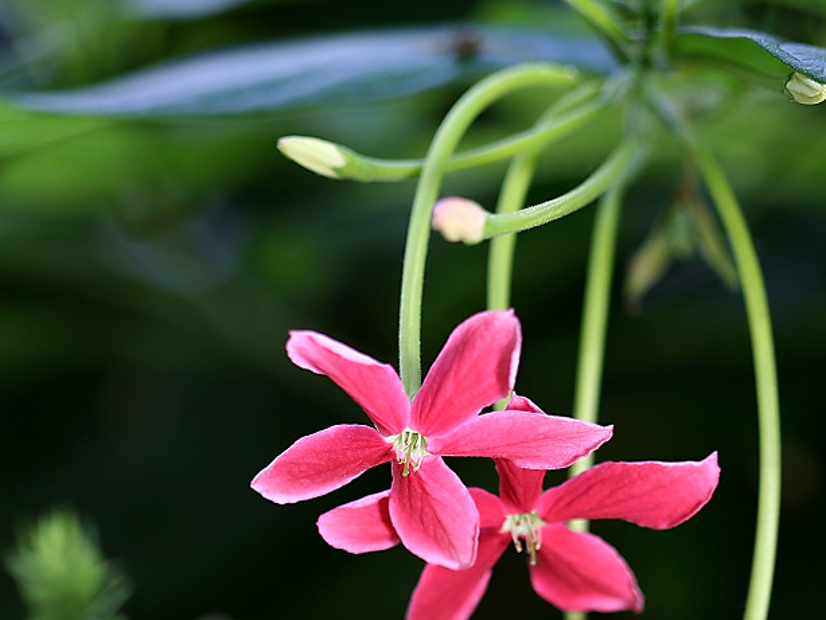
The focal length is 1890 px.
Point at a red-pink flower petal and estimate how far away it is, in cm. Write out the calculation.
Pixel: (634, 494)
Edges: (540, 503), (716, 484)
Apparent size = √((716 - 540)² + (503 - 484)²) = 177 px
True size ≈ 1.6 cm
Depth = focal length · true size / apparent size = 1890 · 1.6 / 177 = 17.1 cm
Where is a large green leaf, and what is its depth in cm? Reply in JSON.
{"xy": [198, 97], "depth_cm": 20.6}
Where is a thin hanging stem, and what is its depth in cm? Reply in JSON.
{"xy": [763, 401], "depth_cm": 18.2}
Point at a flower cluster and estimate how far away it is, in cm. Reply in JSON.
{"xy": [550, 554], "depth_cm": 17.9}
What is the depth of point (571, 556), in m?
0.18
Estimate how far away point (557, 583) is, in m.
0.18
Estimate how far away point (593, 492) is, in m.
0.17
